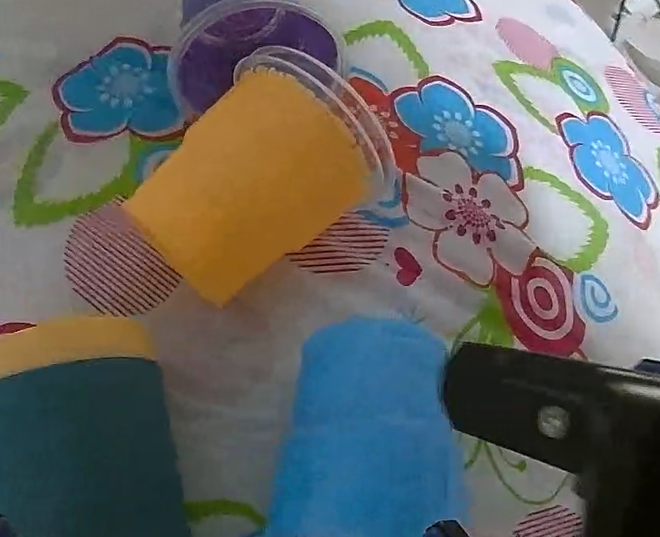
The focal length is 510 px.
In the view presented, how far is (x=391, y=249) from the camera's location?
23.5 centimetres

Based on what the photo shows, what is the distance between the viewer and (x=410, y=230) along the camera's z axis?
24.1 centimetres

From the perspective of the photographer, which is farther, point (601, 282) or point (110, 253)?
point (601, 282)

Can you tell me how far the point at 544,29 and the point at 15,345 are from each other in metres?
0.408

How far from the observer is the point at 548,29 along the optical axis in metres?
0.352

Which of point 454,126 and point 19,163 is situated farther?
point 454,126

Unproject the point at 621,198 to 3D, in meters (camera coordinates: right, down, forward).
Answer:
(0.188, -0.053, 0.289)

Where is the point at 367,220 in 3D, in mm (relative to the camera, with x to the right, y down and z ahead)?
(18, -22, 238)

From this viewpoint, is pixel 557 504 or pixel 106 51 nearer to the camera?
pixel 557 504

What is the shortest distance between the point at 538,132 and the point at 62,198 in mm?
269

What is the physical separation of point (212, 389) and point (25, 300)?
92 millimetres

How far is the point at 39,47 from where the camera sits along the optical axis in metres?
0.255

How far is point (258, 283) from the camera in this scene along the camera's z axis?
215 mm

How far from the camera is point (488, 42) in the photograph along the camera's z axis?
0.321 metres

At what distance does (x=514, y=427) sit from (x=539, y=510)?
0.145 meters

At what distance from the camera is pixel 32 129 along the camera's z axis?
0.229 metres

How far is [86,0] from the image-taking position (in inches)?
10.95

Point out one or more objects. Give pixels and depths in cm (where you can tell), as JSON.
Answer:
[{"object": "teal cup", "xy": [85, 509], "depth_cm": 12.0}, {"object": "orange cup", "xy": [258, 193], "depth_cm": 16.9}, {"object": "purple cup", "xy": [252, 35], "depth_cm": 19.7}, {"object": "blue cup", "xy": [364, 450]}]
